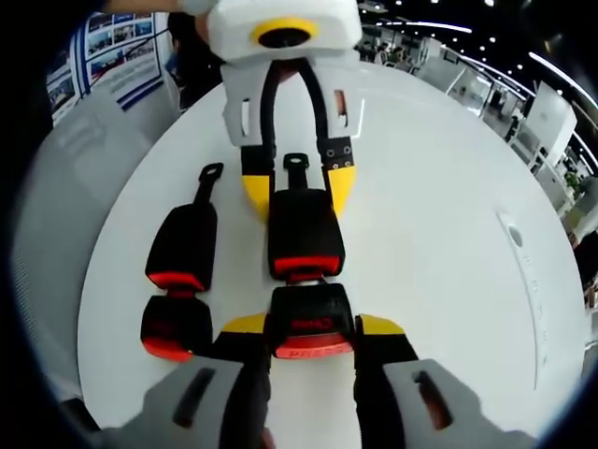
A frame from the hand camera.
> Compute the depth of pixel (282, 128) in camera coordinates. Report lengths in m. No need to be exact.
I'd say 0.27 meters.
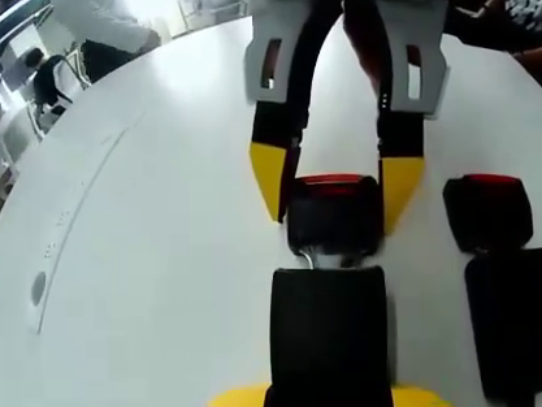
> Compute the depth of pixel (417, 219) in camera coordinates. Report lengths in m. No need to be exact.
I'd say 0.15 meters.
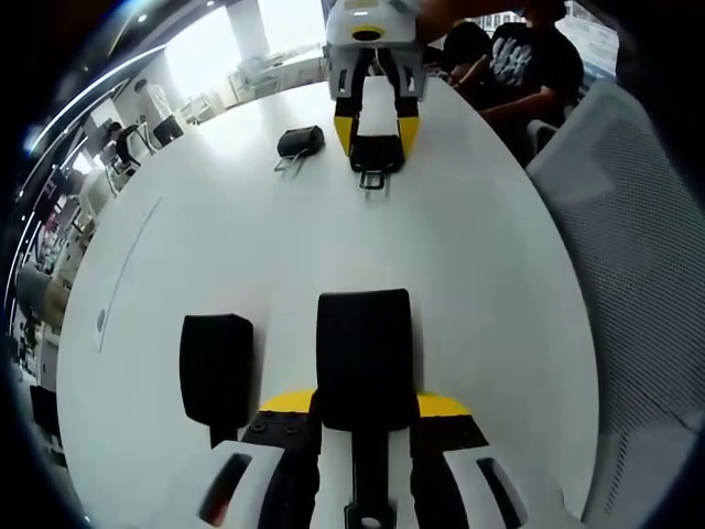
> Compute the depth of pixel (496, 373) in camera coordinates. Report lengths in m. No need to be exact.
I'd say 0.14 meters.
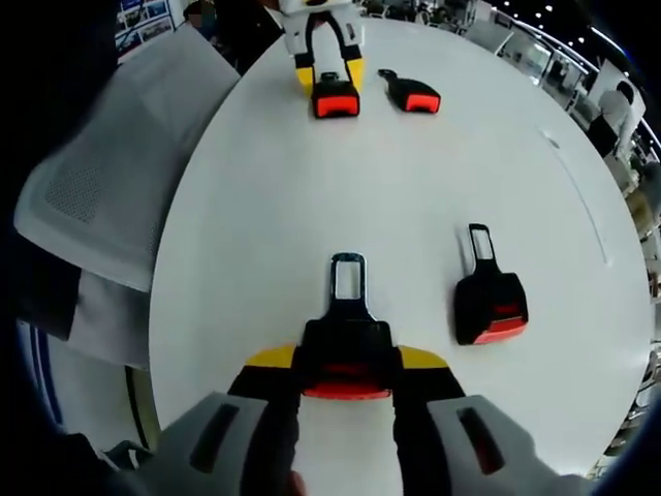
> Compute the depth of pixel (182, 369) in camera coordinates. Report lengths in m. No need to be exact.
I'd say 0.12 meters.
